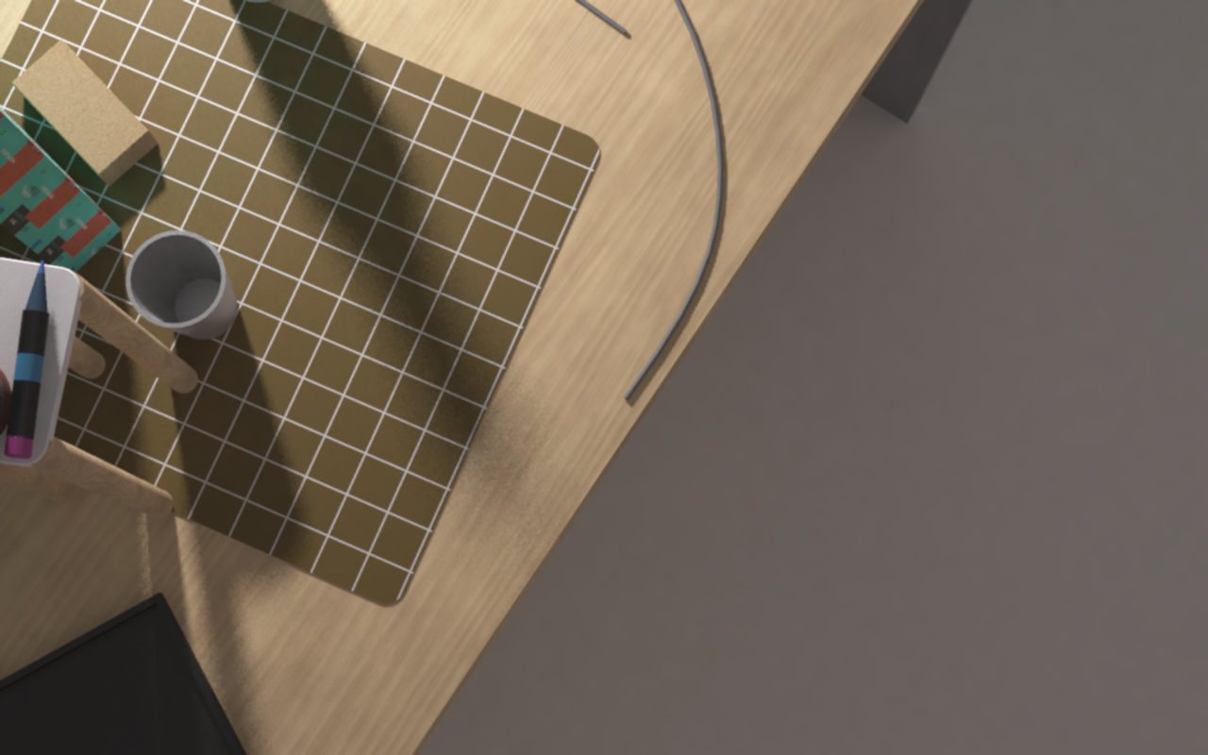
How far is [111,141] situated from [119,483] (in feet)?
0.944

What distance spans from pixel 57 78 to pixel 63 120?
32 millimetres

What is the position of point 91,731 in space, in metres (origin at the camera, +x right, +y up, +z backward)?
(-0.353, -0.244, -1.303)

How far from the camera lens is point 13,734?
4.275 feet

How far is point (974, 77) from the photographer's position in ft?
7.454

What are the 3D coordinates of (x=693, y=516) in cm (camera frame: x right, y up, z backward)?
(10.3, -16.0, -218.2)

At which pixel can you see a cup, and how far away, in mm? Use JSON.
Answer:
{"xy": [182, 285], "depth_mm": 1351}

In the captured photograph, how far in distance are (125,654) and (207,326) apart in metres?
0.236

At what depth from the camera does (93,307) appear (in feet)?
3.539

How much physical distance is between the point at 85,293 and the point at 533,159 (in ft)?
1.353

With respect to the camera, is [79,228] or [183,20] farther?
[183,20]

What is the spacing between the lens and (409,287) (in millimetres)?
1358

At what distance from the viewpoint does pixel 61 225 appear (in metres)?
1.280

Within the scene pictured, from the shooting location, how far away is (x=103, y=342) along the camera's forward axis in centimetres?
135.2

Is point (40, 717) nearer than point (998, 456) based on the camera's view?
Yes

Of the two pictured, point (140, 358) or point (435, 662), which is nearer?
point (140, 358)

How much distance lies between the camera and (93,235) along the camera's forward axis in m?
1.335

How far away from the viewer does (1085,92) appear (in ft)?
7.444
